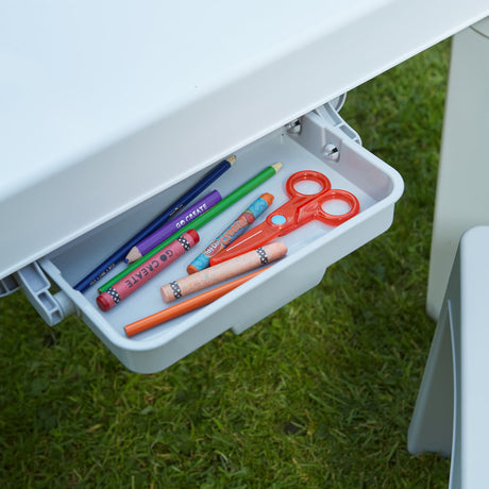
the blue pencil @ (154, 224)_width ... 0.7 cm.
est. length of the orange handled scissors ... 11.6 cm.
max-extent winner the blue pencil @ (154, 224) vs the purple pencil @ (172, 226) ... The blue pencil.
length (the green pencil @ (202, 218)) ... 17.6 cm.
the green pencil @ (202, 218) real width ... 0.6 cm.
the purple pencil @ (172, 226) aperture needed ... 0.9 cm.
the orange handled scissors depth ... 80.3 cm.
